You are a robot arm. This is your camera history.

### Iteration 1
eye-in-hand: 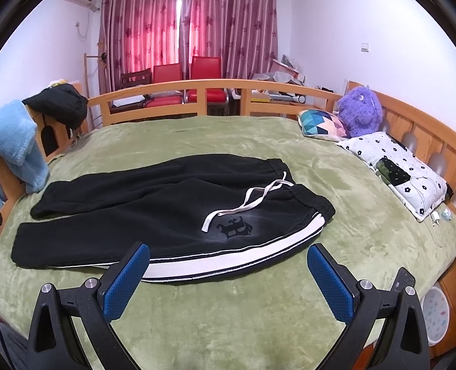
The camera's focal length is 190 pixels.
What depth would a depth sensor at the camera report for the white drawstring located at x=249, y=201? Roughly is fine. 48 centimetres.
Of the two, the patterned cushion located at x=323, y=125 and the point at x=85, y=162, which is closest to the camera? The point at x=85, y=162.
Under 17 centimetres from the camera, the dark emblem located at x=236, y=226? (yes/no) No.

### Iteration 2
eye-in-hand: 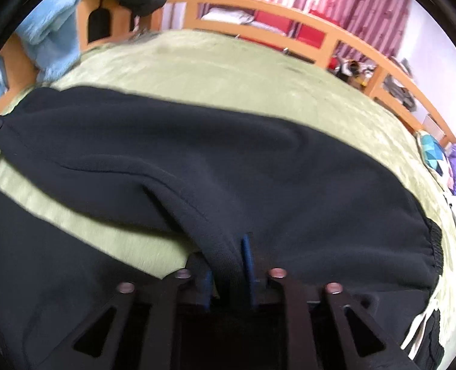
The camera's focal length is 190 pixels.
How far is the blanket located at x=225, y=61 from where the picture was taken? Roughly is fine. 45 centimetres.

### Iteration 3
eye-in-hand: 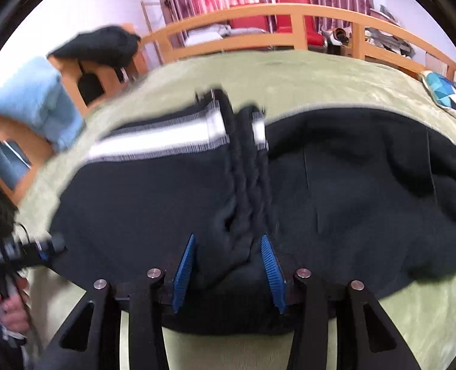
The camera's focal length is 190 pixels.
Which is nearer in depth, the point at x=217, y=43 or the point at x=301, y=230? The point at x=301, y=230.
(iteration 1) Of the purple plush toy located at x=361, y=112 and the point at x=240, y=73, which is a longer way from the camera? The point at x=240, y=73.
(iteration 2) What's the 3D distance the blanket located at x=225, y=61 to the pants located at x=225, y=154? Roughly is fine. 41 centimetres.

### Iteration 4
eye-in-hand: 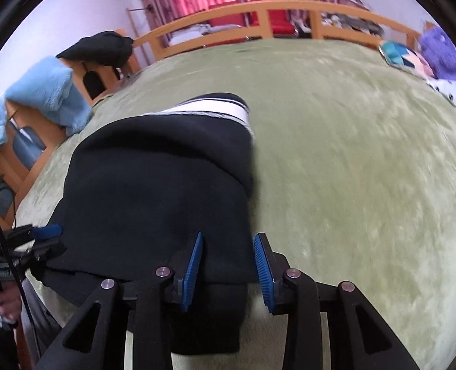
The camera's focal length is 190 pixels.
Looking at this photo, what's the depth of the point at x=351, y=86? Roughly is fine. 33 centimetres.
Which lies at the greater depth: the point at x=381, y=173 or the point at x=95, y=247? The point at x=381, y=173.
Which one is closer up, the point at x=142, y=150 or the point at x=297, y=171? The point at x=142, y=150.
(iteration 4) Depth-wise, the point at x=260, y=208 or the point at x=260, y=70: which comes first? The point at x=260, y=208.
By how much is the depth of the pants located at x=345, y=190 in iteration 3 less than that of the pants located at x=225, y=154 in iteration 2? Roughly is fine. 4 centimetres.
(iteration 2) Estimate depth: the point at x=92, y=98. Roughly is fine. 22 centimetres.
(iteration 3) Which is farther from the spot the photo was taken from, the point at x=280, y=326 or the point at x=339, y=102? The point at x=339, y=102.
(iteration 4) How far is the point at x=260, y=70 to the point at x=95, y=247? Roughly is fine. 55 centimetres.
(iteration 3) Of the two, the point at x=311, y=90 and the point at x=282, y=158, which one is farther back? The point at x=311, y=90.
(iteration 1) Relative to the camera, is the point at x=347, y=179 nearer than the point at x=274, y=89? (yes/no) Yes.
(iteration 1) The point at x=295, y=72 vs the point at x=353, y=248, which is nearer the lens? The point at x=353, y=248.
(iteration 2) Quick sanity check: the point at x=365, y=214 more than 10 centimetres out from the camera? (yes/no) Yes.
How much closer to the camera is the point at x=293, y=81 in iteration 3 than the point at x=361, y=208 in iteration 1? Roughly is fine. 9 centimetres.
